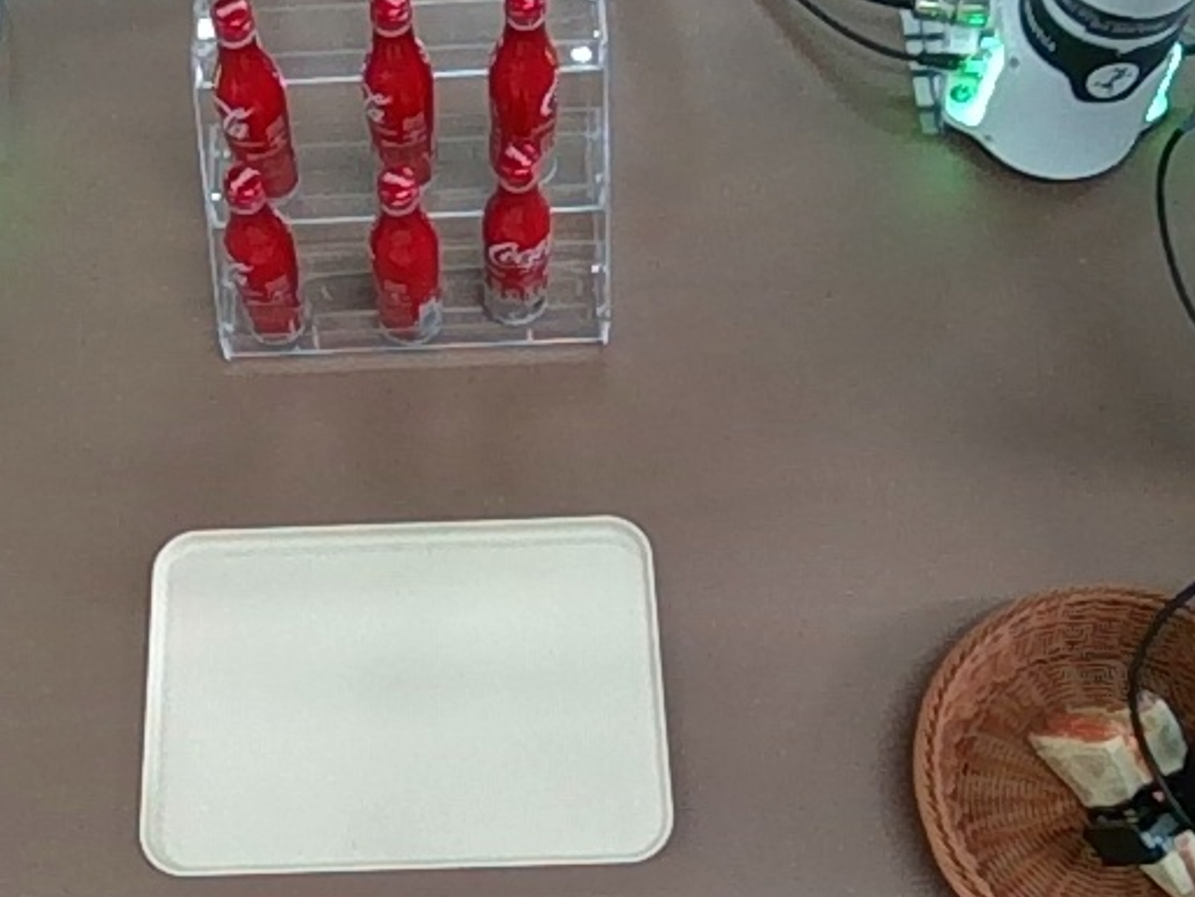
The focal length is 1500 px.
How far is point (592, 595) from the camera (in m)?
1.140
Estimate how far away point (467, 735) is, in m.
1.104
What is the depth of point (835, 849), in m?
1.064
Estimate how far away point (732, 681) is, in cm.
111.6
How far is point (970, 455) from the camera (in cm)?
117.4
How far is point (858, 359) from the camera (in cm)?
120.7
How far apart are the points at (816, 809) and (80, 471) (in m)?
0.625
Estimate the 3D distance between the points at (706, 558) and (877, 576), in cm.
12.7
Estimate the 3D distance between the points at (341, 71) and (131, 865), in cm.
71.7
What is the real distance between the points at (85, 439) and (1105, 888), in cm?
83.1
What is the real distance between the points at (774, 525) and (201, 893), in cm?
51.3
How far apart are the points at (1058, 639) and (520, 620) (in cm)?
39.0
